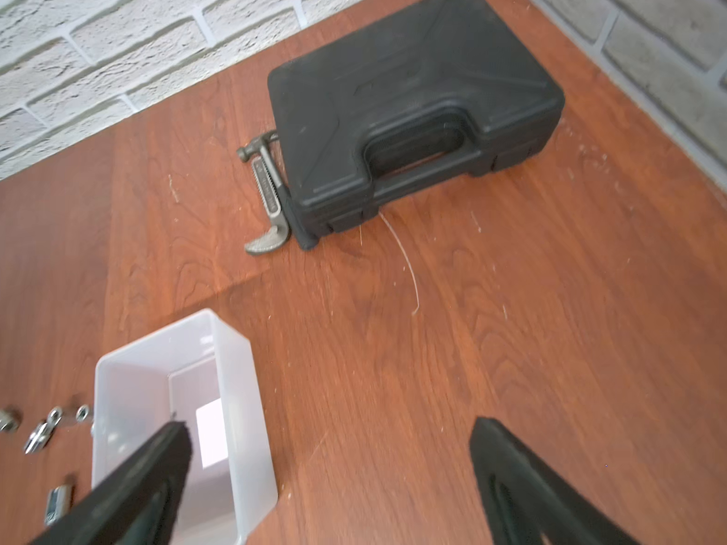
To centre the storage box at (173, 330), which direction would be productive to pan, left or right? left
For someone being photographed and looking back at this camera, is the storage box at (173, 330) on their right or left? right
